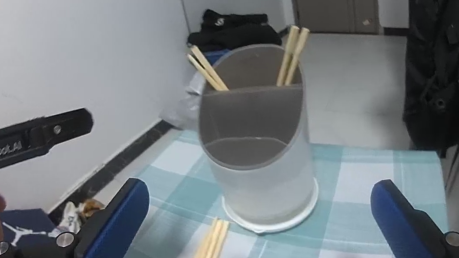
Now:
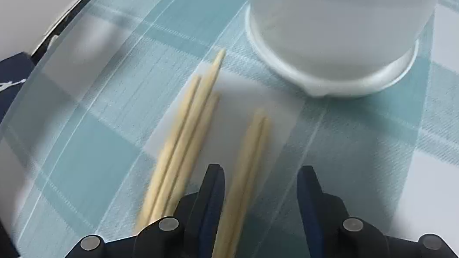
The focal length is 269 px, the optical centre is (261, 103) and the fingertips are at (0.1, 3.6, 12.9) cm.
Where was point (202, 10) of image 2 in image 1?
[199, 196]
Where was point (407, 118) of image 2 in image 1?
[315, 235]
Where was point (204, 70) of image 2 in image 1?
[203, 228]
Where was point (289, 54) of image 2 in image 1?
[246, 216]
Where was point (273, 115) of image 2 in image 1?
[240, 247]
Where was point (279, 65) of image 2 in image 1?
[243, 222]
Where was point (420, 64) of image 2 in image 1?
[323, 205]
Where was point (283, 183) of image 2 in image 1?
out of view
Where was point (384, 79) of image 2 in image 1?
[300, 219]
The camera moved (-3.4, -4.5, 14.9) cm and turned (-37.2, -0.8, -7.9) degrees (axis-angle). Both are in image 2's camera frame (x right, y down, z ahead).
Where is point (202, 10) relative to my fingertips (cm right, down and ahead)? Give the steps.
Same point in image 1: (199, 196)
Lens distortion: small
With the camera's turn undone = (199, 196) rotated by (37.2, 0.8, 7.9) degrees = (203, 6)
Shift in y = 6 - 10 = -4 px, too small to triangulate
Depth ~ 19.7 cm
Right of the camera ~ -4.7 cm
Down from the camera ~ -7.3 cm
Offset = (right, down, depth) - fingertips = (-4.7, -7.3, 19.7) - (0.1, 3.6, 12.9) = (-4.8, -10.9, 6.8) cm
Between the fingers? no
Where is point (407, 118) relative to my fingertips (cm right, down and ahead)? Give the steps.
Same point in image 1: (315, 235)
Lens distortion: too large to triangulate
Depth ~ 14.7 cm
Right of the camera ~ 8.9 cm
Down from the camera ~ 0.9 cm
Offset = (right, down, depth) - fingertips = (8.9, 0.9, 14.7) - (0.1, 3.6, 12.9) = (8.8, -2.7, 1.8) cm
Between the fingers? no
